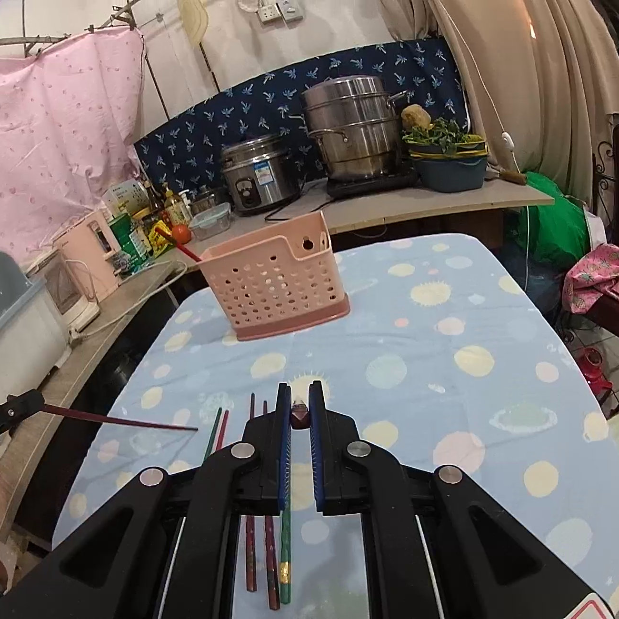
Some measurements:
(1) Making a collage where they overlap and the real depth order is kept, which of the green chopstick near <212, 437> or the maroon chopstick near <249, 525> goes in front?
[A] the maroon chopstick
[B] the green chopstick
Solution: A
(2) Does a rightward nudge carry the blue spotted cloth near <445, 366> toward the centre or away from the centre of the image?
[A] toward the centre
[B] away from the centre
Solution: B
